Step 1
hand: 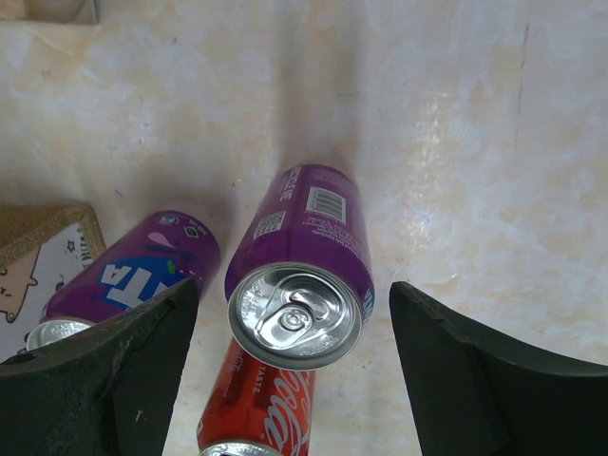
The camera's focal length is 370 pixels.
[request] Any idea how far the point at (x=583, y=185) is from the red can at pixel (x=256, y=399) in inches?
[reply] 9.1 inches.
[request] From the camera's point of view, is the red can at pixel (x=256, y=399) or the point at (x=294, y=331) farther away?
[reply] The red can at pixel (x=256, y=399).
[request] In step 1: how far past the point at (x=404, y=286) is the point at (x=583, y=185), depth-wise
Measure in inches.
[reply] 3.6 inches.
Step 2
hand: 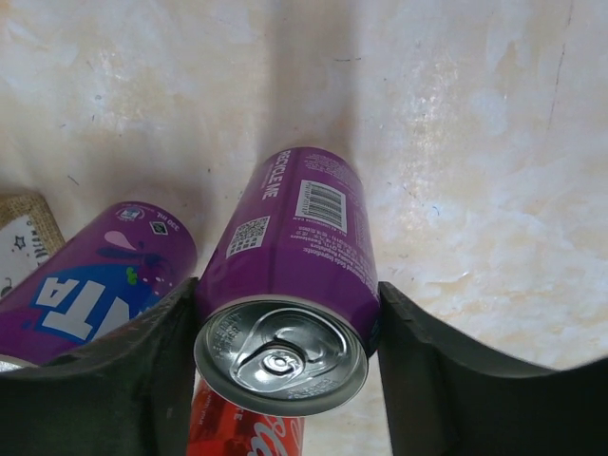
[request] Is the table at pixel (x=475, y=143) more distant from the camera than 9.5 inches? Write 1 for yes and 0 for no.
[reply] 0
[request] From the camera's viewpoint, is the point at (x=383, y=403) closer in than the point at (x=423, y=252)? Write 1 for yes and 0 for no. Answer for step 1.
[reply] 0
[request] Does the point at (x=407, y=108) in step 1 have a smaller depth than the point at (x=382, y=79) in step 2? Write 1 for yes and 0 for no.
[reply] 0
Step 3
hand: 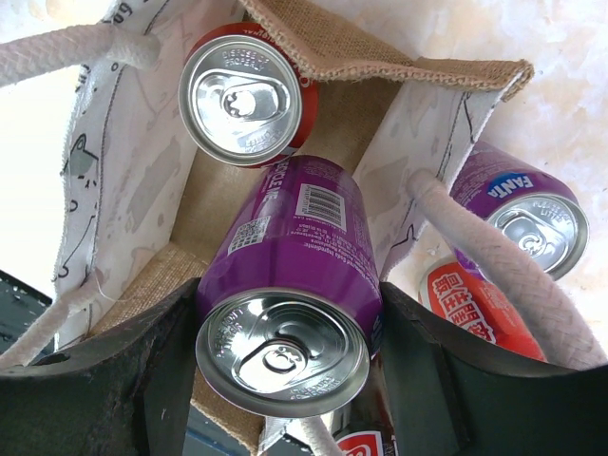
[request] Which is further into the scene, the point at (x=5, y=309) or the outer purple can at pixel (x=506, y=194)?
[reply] The point at (x=5, y=309).
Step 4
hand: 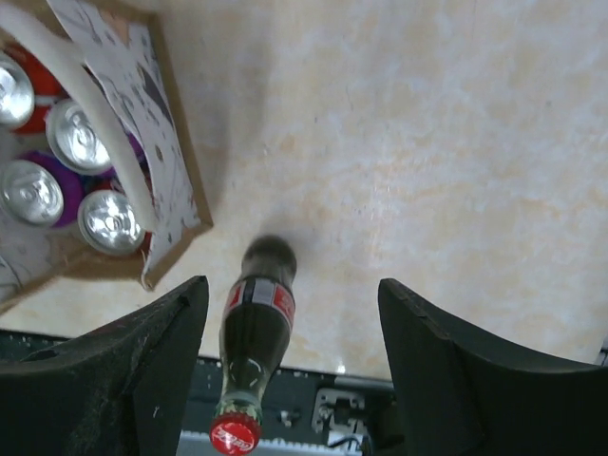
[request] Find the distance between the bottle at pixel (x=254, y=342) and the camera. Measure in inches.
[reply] 10.0 inches.
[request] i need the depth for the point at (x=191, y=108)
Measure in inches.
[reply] 14.8 inches.
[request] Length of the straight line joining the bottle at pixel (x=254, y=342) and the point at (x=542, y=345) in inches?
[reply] 15.7 inches.
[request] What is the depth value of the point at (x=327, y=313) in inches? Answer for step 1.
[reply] 5.8 inches.
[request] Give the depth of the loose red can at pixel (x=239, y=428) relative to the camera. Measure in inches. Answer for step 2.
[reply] 6.8 inches.
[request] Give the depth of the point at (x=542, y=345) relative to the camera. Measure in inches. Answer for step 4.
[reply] 18.3 inches.
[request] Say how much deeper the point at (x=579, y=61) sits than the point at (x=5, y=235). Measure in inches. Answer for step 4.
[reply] 2.7 inches.
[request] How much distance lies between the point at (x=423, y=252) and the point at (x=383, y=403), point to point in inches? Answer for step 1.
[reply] 6.1 inches.
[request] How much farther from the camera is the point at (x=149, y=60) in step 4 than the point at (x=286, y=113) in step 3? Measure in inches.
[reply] 7.0 inches.
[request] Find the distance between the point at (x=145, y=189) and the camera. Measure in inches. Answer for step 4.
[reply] 7.2 inches.
